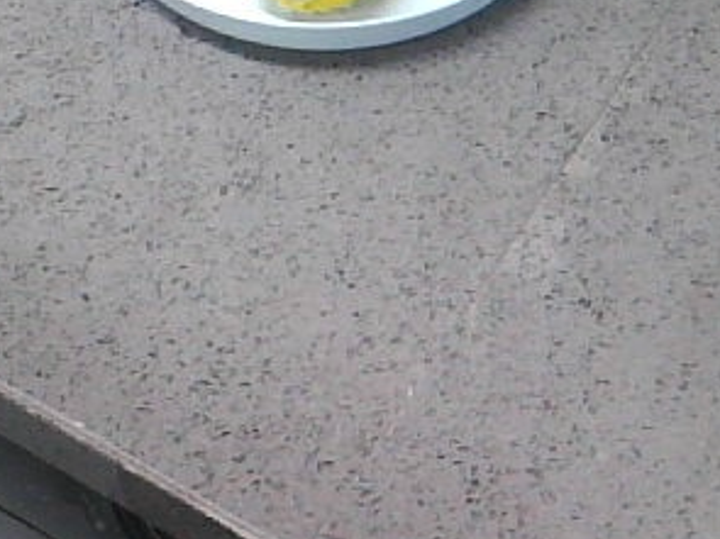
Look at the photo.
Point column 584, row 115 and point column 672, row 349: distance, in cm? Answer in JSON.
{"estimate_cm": 9.2}
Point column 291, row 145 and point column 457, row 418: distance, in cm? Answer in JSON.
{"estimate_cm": 11.4}
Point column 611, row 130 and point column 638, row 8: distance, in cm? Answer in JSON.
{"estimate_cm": 5.8}
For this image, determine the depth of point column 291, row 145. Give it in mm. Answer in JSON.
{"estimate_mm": 399}
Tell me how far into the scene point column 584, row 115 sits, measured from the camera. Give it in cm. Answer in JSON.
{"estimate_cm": 40.6}
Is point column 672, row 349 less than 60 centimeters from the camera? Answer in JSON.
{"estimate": true}
